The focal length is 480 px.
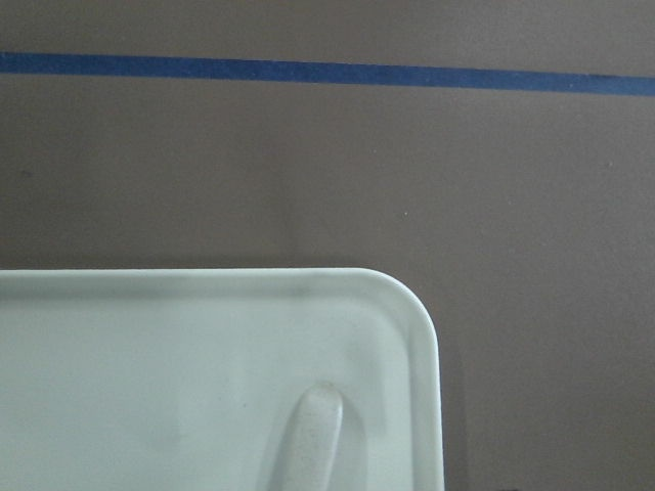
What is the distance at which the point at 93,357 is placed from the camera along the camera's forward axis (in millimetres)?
192

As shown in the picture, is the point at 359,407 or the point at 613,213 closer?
the point at 359,407

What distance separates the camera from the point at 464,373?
20.5 centimetres

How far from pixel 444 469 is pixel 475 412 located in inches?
1.05

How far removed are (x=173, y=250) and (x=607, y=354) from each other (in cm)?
19.6

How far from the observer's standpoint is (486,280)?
0.211 metres

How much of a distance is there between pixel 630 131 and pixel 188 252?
213mm

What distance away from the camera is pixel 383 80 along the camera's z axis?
22.0 cm

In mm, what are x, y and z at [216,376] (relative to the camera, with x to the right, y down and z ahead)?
(-46, 53, 195)

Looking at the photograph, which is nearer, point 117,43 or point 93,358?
point 93,358

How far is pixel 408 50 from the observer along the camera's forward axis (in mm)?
223

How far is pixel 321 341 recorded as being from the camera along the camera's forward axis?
200 mm

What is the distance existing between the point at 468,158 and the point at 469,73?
0.136ft

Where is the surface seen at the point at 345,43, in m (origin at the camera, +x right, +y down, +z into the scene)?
(0.008, -0.095, 0.221)

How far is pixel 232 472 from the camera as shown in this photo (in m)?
0.190

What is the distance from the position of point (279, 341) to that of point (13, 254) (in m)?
0.116

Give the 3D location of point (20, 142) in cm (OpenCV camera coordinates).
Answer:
(-13.2, -4.5, 20.4)

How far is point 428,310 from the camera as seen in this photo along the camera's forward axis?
207 mm

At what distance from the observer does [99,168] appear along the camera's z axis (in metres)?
0.205

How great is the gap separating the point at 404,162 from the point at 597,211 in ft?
0.303
